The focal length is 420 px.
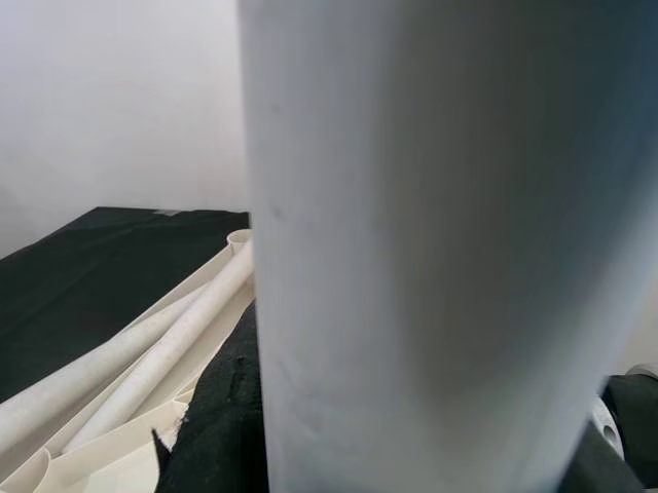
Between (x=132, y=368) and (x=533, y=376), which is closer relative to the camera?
(x=533, y=376)

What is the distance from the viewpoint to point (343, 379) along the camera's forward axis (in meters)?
0.06

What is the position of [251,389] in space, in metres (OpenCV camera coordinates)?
(-0.014, 0.024, 0.072)

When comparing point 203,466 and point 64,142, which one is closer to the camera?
point 203,466

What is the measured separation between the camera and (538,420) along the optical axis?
0.07 m

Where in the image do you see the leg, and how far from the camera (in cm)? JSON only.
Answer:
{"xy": [432, 256], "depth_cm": 5.4}

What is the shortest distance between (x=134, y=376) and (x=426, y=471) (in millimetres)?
421

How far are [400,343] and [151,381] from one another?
1.399 feet

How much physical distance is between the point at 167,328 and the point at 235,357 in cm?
43.5

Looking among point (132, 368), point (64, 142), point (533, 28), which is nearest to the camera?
point (533, 28)

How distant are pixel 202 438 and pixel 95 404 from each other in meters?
0.40

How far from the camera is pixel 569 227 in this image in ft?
0.17

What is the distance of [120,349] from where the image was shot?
0.44 metres

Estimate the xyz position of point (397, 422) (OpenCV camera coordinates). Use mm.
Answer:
(10, 26, 63)

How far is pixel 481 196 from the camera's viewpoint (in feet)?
0.17

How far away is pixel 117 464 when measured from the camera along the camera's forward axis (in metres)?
0.36

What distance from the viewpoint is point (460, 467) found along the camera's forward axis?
0.211 feet

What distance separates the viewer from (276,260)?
0.07m
